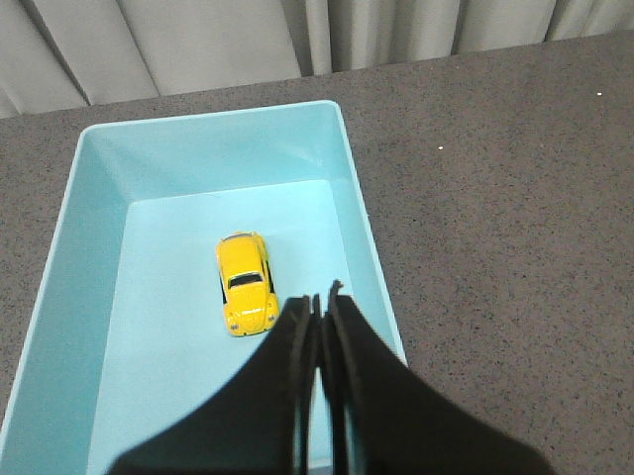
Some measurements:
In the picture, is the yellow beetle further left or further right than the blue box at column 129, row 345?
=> right
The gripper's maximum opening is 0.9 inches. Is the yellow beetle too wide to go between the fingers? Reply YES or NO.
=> YES
